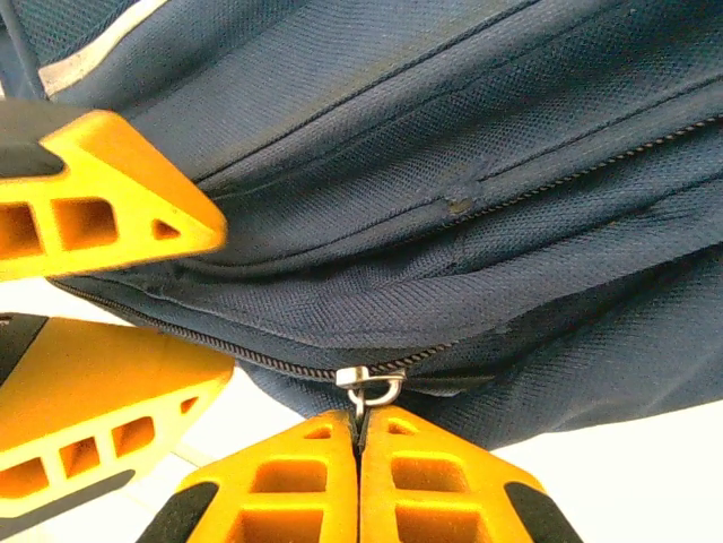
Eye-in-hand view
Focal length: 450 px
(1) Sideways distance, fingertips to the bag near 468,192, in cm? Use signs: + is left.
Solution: -2.1
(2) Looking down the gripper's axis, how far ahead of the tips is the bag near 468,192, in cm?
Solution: 1.8
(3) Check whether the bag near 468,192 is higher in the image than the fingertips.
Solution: yes
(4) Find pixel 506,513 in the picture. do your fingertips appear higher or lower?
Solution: higher
